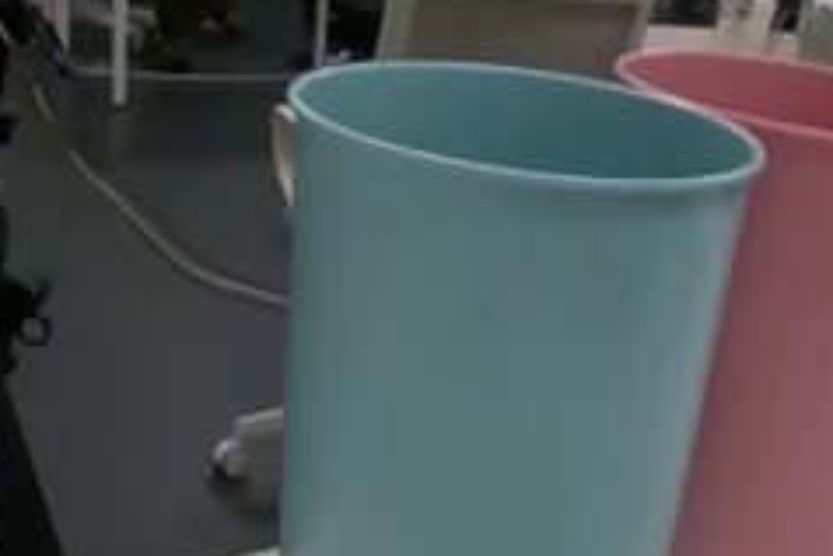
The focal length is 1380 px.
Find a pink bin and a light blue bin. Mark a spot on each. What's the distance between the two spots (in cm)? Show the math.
Pink bin: at (831, 323), depth ≈ 50.5 cm
Light blue bin: at (495, 396), depth ≈ 39.5 cm
Offset in the image plane ≈ 12.2 cm
Depth offset = 50.5 - 39.5 = 11.0 cm
Straight-line distance = √(offset in the image plane² + depth offset²) = √(12.2² + 11.0²) = 16.4 cm
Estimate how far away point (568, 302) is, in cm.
38.1
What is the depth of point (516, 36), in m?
1.470
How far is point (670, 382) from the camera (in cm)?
42.1
